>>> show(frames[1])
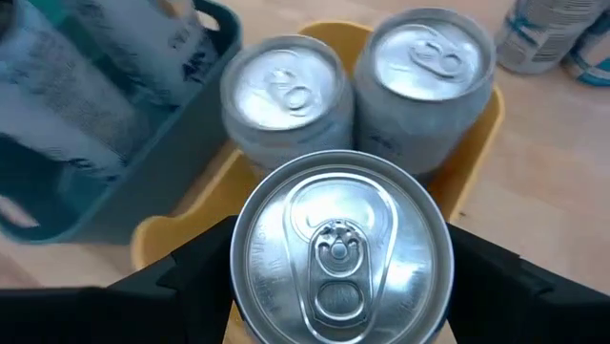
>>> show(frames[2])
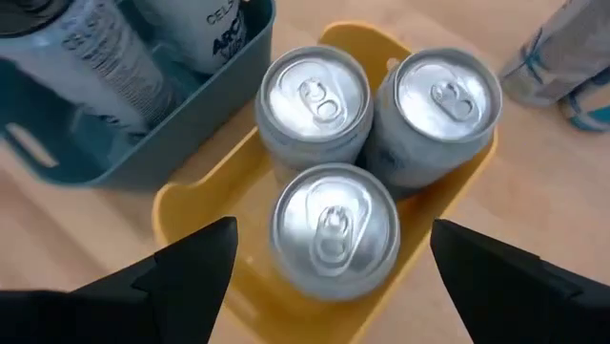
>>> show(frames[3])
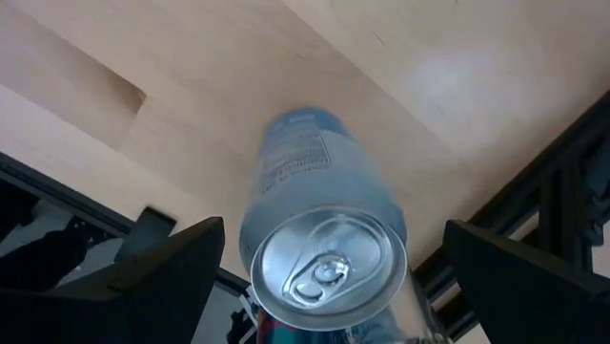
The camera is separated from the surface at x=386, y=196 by 11 centimetres.
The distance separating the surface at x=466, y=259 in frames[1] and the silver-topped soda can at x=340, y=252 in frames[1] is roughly 3 centimetres.
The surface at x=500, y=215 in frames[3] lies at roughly 24 centimetres from the camera.
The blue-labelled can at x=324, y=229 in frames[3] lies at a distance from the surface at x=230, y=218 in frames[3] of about 15 centimetres.
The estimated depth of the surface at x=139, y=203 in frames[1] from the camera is 21 centimetres.
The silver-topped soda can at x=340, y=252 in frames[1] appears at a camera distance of 8 centimetres.
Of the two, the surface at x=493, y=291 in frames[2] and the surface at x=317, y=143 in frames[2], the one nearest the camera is the surface at x=493, y=291 in frames[2].
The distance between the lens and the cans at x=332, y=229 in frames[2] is 14 centimetres.
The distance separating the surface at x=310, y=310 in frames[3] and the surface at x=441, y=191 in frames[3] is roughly 17 centimetres.
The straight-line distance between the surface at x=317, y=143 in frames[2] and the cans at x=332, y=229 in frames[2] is 4 centimetres.
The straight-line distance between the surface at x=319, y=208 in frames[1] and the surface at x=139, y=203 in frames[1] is 17 centimetres.
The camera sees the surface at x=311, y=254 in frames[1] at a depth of 8 centimetres.
